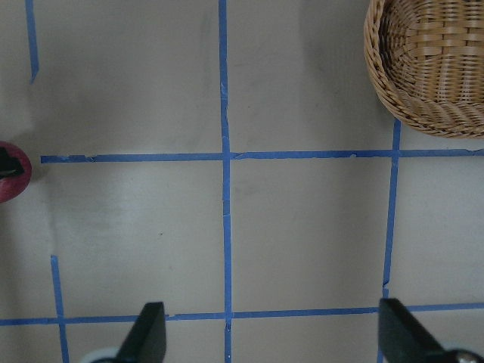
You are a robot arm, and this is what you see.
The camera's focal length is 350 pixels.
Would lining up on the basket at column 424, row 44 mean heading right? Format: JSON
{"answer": true}
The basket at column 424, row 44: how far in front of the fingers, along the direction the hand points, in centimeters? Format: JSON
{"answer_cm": 31.6}
